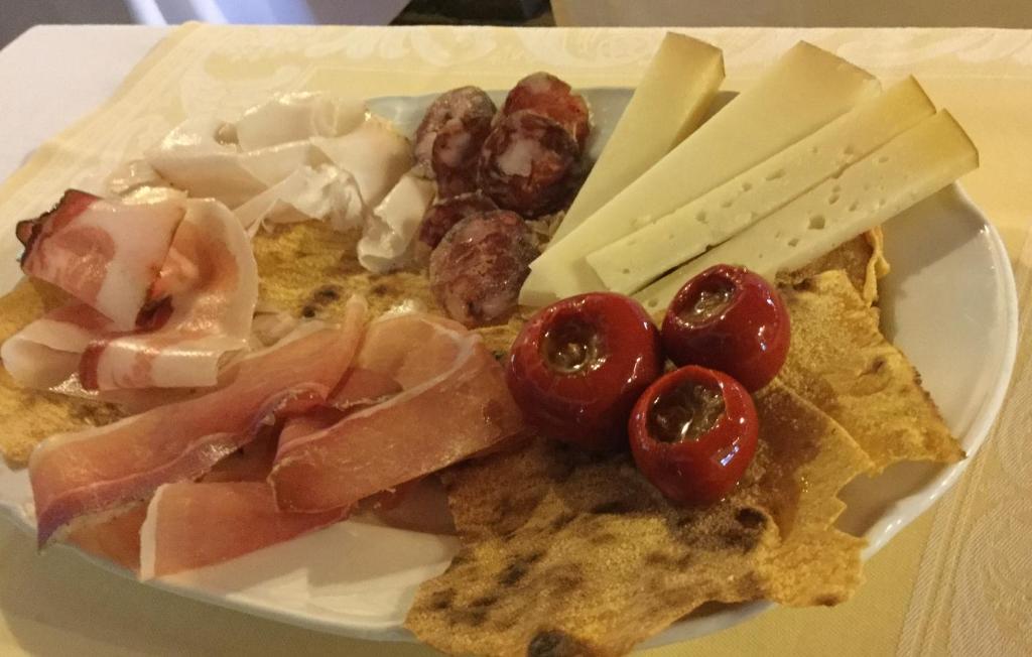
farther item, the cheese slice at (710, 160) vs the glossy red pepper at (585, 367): the cheese slice
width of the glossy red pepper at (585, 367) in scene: 4.0 centimetres
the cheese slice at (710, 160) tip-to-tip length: 12.3 centimetres
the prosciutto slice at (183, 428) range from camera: 40.9 centimetres
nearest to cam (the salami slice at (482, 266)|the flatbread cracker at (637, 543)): the flatbread cracker
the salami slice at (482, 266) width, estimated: 3.8 centimetres
